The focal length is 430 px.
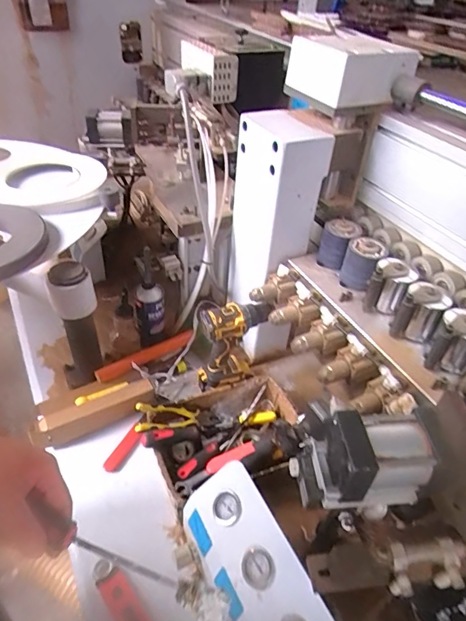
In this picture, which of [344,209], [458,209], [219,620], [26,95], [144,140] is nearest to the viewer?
[219,620]

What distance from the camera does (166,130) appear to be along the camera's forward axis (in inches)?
44.94

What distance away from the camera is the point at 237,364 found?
0.914 metres

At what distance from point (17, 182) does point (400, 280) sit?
81.9 centimetres

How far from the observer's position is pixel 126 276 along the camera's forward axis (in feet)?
4.263

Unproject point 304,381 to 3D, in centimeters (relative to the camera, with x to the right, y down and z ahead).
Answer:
(16.6, 16.3, 98.4)

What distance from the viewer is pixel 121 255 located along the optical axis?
1318 mm

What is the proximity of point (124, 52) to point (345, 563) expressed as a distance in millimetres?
1619

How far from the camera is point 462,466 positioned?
45.4cm

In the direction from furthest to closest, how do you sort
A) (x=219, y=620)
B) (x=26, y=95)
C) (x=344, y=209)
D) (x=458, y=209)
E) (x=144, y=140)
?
(x=26, y=95) > (x=144, y=140) > (x=344, y=209) > (x=458, y=209) > (x=219, y=620)

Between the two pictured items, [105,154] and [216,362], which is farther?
[105,154]

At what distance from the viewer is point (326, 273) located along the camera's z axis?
2.667 ft

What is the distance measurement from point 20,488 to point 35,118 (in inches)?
54.51

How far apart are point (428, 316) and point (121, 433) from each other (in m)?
0.592

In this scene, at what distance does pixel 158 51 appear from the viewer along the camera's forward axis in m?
1.426

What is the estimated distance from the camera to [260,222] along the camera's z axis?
0.813 meters

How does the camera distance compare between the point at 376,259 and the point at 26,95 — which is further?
the point at 26,95

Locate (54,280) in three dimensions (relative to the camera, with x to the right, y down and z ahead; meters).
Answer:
(-0.322, -0.055, 0.770)

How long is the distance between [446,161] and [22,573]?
1349 mm

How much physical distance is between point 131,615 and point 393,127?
2.838ft

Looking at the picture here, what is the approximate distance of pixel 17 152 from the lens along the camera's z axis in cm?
110.3

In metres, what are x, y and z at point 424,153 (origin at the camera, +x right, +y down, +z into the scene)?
(0.300, -0.246, 0.669)

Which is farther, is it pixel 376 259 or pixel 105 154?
pixel 105 154
